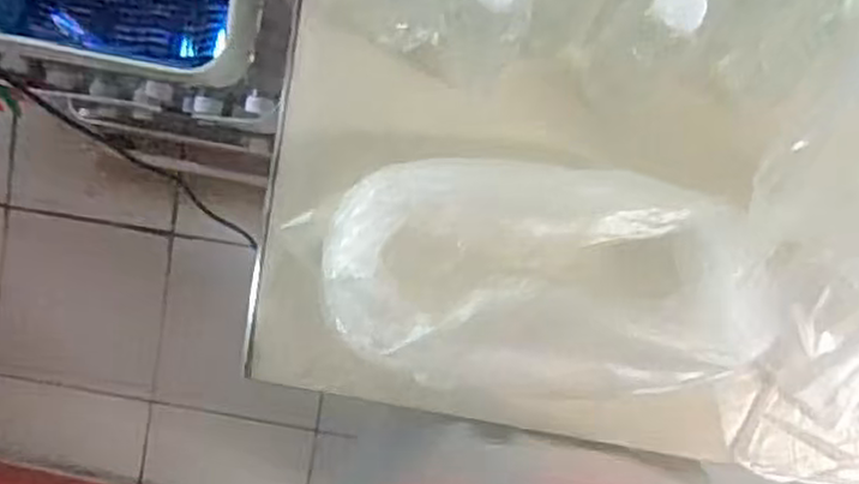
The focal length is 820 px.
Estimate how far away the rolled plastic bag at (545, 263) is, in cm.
58.5
